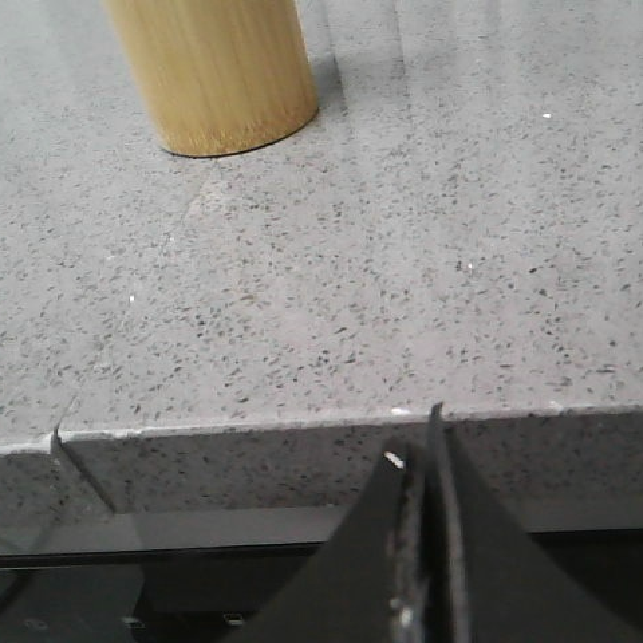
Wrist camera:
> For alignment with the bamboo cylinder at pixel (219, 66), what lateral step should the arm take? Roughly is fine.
0.08 m to the left.
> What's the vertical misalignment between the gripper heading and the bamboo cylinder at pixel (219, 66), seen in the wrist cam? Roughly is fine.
0.07 m up.
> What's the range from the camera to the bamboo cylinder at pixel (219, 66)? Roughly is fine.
0.28 m.
